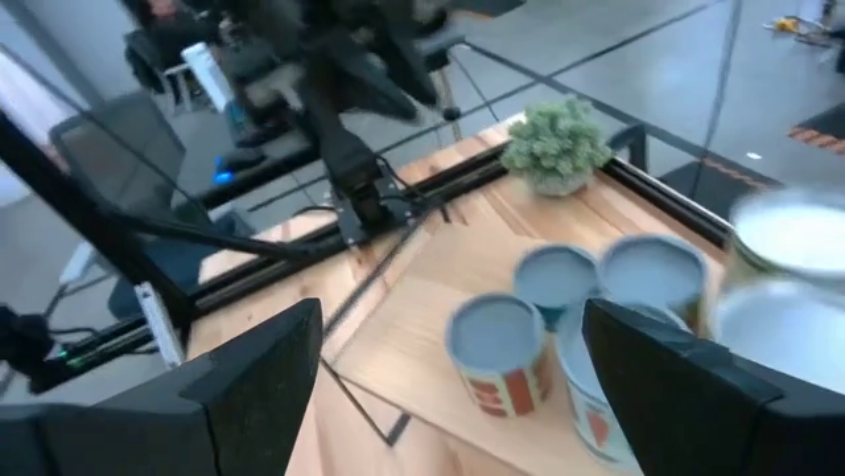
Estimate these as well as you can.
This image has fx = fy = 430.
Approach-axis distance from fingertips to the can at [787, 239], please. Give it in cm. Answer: roughly 10.6cm
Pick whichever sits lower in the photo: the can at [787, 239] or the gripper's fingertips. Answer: the gripper's fingertips
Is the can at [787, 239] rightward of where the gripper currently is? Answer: yes
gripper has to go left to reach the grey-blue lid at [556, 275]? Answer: no
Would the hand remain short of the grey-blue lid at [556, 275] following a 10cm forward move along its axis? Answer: yes
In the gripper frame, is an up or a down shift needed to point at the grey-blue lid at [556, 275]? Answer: down
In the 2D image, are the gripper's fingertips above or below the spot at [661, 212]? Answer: below
